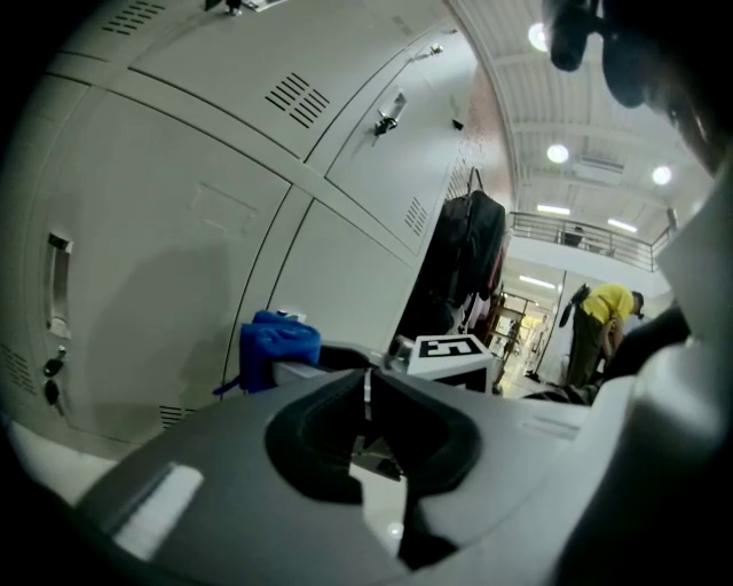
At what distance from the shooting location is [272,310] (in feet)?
0.659

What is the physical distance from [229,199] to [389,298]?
30.8 cm

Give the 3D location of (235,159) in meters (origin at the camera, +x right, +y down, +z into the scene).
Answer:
(-0.138, -0.136, 0.127)

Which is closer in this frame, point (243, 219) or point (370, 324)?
point (243, 219)

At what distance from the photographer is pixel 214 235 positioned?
138 mm

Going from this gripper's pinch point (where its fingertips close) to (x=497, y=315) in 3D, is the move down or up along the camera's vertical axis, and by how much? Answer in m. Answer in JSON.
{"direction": "down", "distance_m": 0.199}

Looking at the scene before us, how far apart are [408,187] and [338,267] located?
0.217 metres

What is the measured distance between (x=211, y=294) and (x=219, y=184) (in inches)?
4.55

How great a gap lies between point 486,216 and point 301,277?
1.339 m

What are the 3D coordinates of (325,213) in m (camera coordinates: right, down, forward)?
(-0.056, -0.102, 0.215)

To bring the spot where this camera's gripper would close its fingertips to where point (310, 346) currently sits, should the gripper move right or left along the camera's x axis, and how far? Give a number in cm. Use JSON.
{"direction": "left", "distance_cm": 6.2}

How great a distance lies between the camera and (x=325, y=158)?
0.191 metres

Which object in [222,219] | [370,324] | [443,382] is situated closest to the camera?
[443,382]

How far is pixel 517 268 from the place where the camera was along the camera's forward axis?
369.5 centimetres

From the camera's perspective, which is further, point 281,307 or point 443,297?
point 443,297

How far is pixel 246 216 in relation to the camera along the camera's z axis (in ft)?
0.508

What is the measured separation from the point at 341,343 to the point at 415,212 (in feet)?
0.974

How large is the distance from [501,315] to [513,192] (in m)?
4.043

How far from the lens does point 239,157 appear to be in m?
0.129

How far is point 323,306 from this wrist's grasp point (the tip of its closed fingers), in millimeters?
163

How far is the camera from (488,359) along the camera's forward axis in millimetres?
102

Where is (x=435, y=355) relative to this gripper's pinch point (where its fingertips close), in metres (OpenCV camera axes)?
(0.045, -0.002, 0.016)

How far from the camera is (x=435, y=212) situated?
39.8 cm

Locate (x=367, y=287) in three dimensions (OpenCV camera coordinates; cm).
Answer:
(-0.1, -0.4, 30.2)

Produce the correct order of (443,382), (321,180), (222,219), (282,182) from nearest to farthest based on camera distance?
(443,382)
(222,219)
(282,182)
(321,180)

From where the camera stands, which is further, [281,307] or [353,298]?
[353,298]

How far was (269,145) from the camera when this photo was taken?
144mm
